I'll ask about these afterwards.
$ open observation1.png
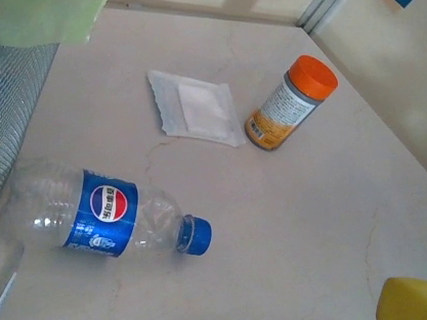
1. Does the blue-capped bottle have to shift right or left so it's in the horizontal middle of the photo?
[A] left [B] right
B
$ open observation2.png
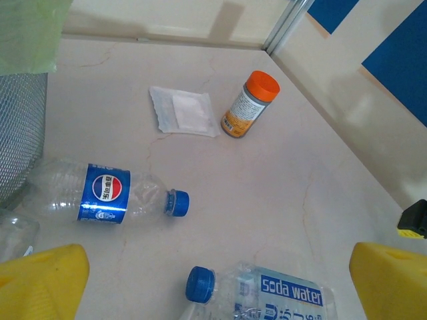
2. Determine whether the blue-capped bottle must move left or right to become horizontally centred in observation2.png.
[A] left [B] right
B
